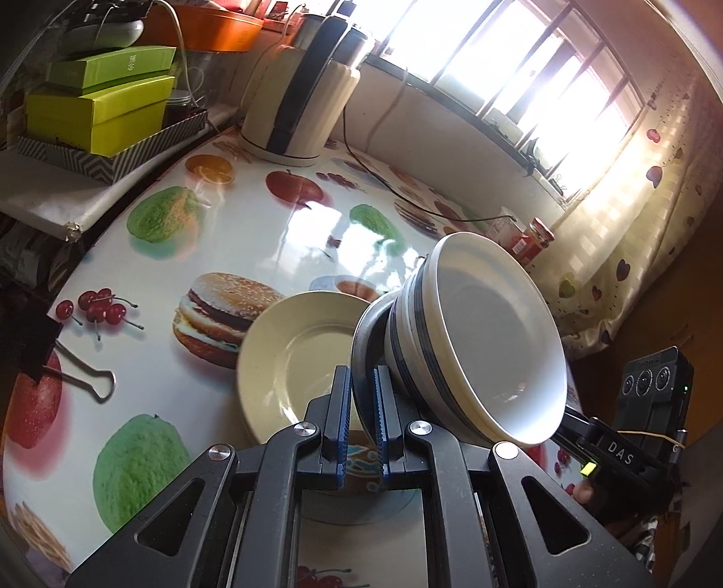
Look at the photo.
the depth at the point at (170, 153)?
A) 8.9 centimeters
B) 4.9 centimeters
C) 28.8 centimeters
D) 16.0 centimeters
=> C
What's the front-to-back distance from the point at (196, 478) to the point at (543, 183), relative to the camera?
A) 26.3 centimeters
B) 12.4 centimeters
C) 55.8 centimeters
=> C
Of the two, the point at (219, 432) and the point at (447, 395), which one is farther back?
A) the point at (447, 395)
B) the point at (219, 432)
=> B
Say the depth of the point at (331, 163).
A) 83.0 centimeters
B) 45.5 centimeters
C) 151.4 centimeters
=> B
